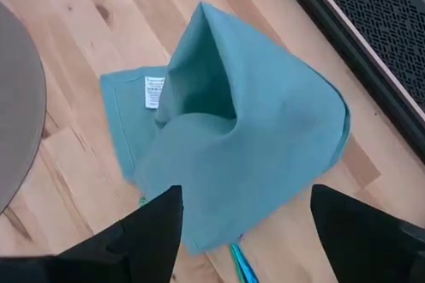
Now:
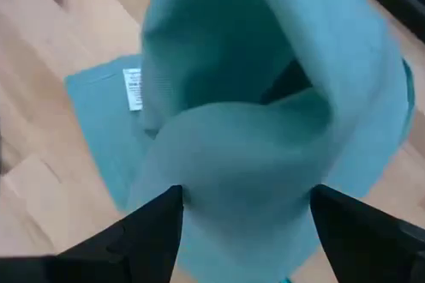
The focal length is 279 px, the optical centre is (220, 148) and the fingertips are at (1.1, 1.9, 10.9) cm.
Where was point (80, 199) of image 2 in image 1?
[98, 166]
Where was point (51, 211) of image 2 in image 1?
[75, 171]
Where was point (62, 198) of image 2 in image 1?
[85, 163]
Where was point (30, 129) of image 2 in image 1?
[69, 108]
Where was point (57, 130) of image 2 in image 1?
[88, 112]
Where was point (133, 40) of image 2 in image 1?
[155, 55]
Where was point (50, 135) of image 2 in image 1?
[83, 114]
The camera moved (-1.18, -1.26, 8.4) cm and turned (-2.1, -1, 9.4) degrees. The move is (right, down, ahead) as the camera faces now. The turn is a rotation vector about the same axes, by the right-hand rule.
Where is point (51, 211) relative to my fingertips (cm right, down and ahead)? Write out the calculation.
Same point in image 1: (75, 171)
Lens distortion: small
Without the rotation = (75, 171) rotated by (2.1, 1, -9.4) degrees = (86, 183)
Disparity in x = 86 - 51 = 35 px
Pixels from centre = 86 - 220 = -134 px
Depth = (focal length * move right - pixels from centre * move ahead) / disparity = (279 * (-1.18) - (-134) * 8.4) / 35 = (-329.22 - (-1125.6)) / 35 = 796.38 / 35 = 22.8 cm
Right of the camera = (x - centre x) * depth / focal length = (51 - 220) * 22.8 / 279 = -13.8 cm
Down from the camera = (y - centre y) * depth / focal length = (211 - 148) * 22.8 / 279 = 5.1 cm
Offset = (right, down, depth) - fingertips = (-13.8, 5.1, 22.8) - (1.1, 1.9, 10.9) = (-14.9, 3.2, 11.9) cm
Between the fingers? no
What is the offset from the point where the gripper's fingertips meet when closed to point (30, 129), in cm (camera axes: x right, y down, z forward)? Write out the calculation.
Same point in image 1: (69, 108)
Lens distortion: small
Without the rotation = (69, 108) rotated by (2.1, 1, -9.4) degrees = (69, 123)
Disparity in x = 69 - 30 = 39 px
Pixels from centre = 69 - 220 = -151 px
Depth = (focal length * move right - pixels from centre * move ahead) / disparity = (279 * (-1.18) - (-151) * 8.4) / 39 = (-329.22 - (-1268.4)) / 39 = 939.18 / 39 = 24.1 cm
Right of the camera ≈ -16.6 cm
Down from the camera ≈ -1.6 cm
Offset = (right, down, depth) - fingertips = (-16.6, -1.6, 24.1) - (1.1, 1.9, 10.9) = (-17.7, -3.5, 13.2) cm
Between the fingers? no
